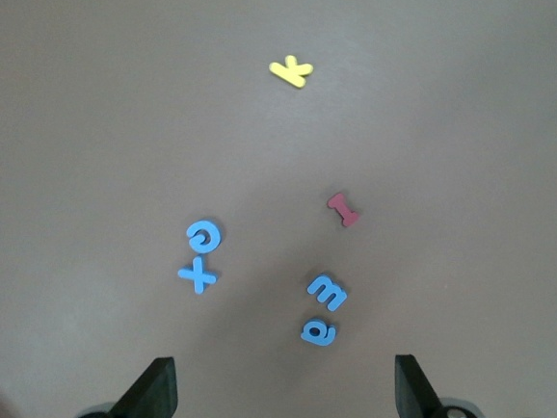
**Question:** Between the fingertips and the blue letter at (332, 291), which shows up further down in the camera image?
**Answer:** The fingertips

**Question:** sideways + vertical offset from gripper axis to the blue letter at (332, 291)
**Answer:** Right 35 millimetres, down 30 millimetres

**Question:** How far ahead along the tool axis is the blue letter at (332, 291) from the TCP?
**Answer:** 208 millimetres

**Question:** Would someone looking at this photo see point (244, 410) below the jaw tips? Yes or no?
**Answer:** Yes

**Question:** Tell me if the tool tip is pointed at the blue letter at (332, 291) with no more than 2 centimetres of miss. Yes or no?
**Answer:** No

